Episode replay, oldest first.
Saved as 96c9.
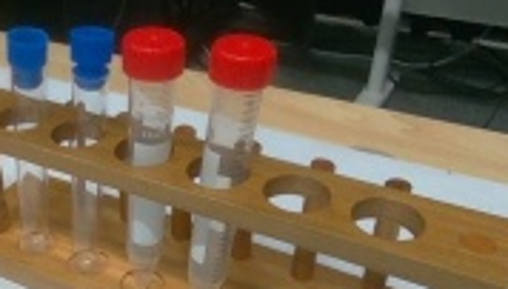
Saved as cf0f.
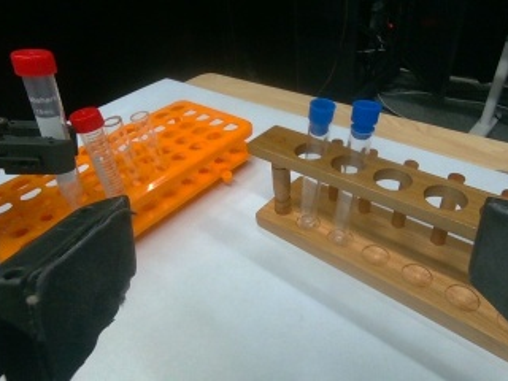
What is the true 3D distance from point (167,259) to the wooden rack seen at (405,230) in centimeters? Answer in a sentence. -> The estimated distance from the wooden rack seen at (405,230) to point (167,259) is 19.3 cm.
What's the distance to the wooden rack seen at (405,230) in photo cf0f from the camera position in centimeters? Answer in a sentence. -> The depth at the wooden rack seen at (405,230) in photo cf0f is 26.4 cm.
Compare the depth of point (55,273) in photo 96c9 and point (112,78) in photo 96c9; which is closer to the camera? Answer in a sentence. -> Between point (55,273) in photo 96c9 and point (112,78) in photo 96c9, the one more in the foreground is point (55,273) in photo 96c9.
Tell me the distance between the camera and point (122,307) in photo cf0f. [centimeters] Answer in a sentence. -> The distance from the camera to point (122,307) in photo cf0f is 25.7 cm.
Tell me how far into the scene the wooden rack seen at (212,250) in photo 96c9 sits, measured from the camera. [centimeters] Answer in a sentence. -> The wooden rack seen at (212,250) in photo 96c9 sits 23.8 cm from the camera.
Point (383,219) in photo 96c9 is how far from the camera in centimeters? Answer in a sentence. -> The estimated depth of point (383,219) in photo 96c9 from the camera is 22.4 cm.
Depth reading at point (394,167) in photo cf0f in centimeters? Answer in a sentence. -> The camera sees point (394,167) in photo cf0f at a depth of 21.2 cm.
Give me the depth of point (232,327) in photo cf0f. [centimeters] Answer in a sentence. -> The depth of point (232,327) in photo cf0f is 23.4 cm.
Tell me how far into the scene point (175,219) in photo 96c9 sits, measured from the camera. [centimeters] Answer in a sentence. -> In camera coordinates, point (175,219) in photo 96c9 has a depth of 29.7 cm.
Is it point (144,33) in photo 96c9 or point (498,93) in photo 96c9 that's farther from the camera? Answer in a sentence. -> Between point (144,33) in photo 96c9 and point (498,93) in photo 96c9, the more distant from the lens is point (498,93) in photo 96c9.
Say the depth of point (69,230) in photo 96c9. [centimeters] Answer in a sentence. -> Looking through the camera, point (69,230) in photo 96c9 is about 29.7 cm away.
